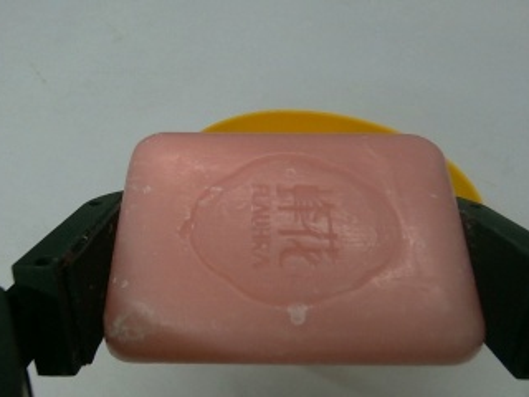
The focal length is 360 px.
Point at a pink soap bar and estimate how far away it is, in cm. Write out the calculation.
Pixel: (291, 255)
Endpoints: (117, 247), (467, 249)
Apparent span = sqrt((467 - 117)^2 + (249 - 247)^2) = 350 px
Actual span ≈ 7.3 cm
Depth = focal length * actual span / apparent span = 360 * 7.3 / 350 = 7.5 cm
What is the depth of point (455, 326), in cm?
6.7
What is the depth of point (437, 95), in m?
0.232
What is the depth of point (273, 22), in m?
0.289
